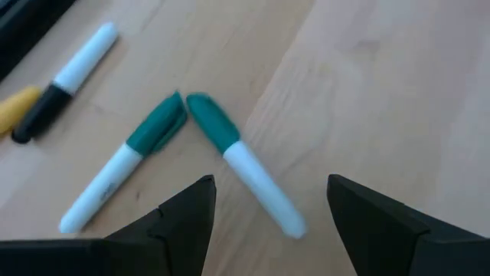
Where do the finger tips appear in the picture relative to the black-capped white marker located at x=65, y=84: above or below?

The finger tips appear below the black-capped white marker located at x=65, y=84 in the picture.

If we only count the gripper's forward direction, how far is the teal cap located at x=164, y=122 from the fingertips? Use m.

The forward distance from the fingertips along the approach axis to the teal cap located at x=164, y=122 is 0.032 m.

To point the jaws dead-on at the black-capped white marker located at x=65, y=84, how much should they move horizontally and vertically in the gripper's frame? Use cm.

The in-plane displacement from the gripper axis to the black-capped white marker located at x=65, y=84 amounts to 12.1 cm left and 3.6 cm up.

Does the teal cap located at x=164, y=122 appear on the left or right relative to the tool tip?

To center on the teal cap located at x=164, y=122, the arm must translate left.

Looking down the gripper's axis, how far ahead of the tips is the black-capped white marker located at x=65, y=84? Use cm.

Along where the gripper points, the separation between its tips and the black-capped white marker located at x=65, y=84 is 5.6 cm.

